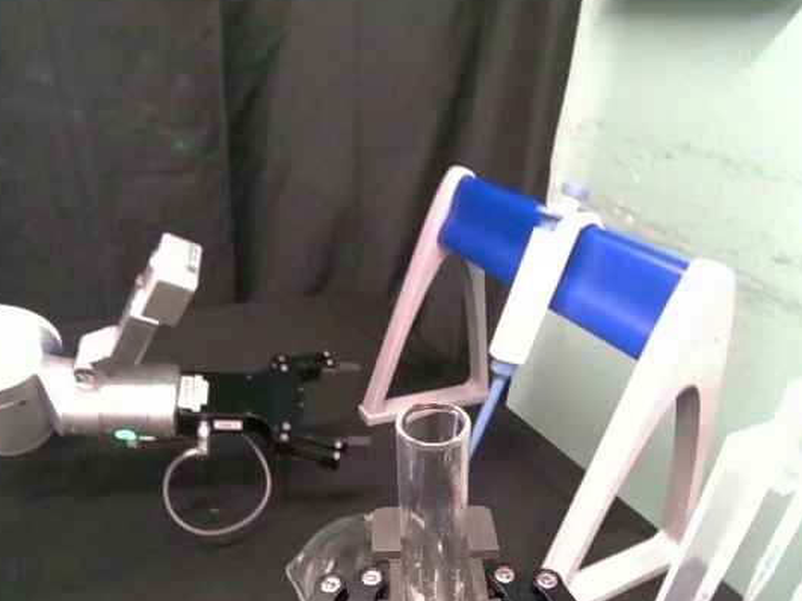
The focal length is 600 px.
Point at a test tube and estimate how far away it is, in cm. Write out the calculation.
Pixel: (434, 431)
Edge pixels: (401, 525), (464, 525)
Size in the image = 464 − 401 = 63 px
True size ≈ 1.5 cm
Distance = focal length × true size ÷ size in the image = 600 × 1.5 ÷ 63 = 14.3 cm
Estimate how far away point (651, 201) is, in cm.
81.0
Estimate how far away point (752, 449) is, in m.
0.342
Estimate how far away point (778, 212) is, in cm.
67.5
